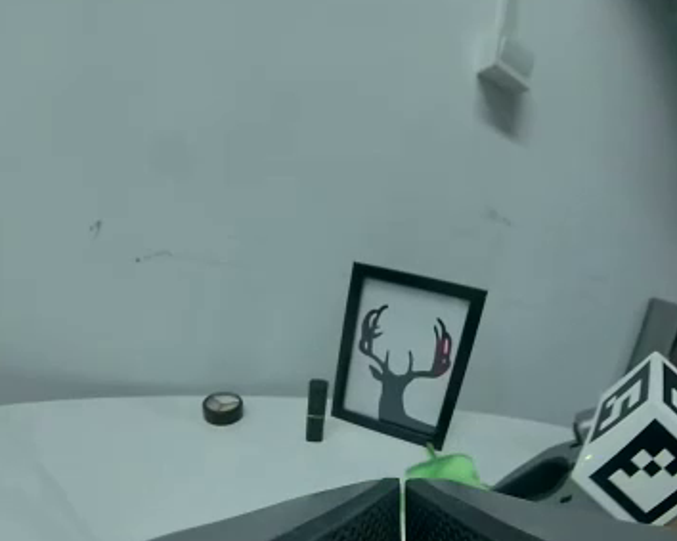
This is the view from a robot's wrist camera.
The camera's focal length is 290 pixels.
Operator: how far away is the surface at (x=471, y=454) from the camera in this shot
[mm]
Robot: approximately 282 mm
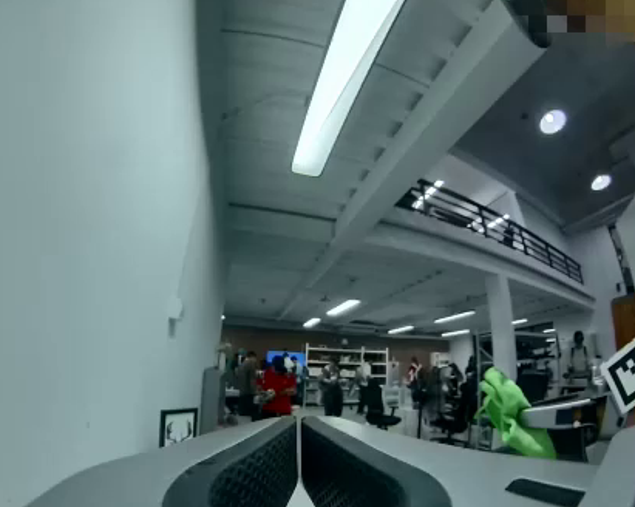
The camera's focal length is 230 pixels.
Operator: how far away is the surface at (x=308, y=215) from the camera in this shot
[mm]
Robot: approximately 2475 mm
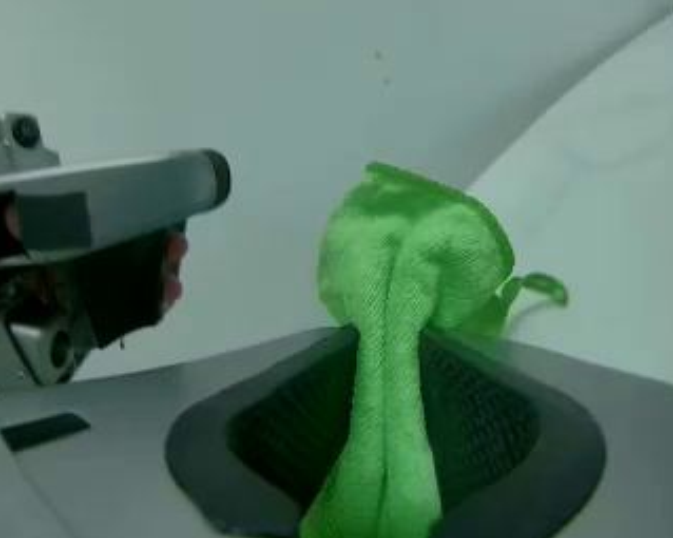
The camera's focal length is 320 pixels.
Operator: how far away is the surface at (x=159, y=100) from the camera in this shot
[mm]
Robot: approximately 296 mm
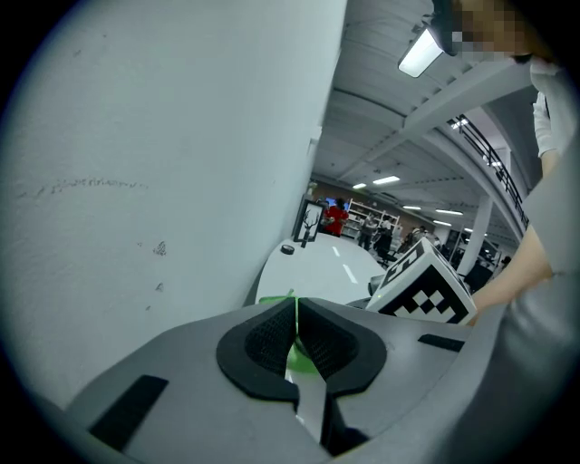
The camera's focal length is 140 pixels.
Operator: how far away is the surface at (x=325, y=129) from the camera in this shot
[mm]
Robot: approximately 2441 mm
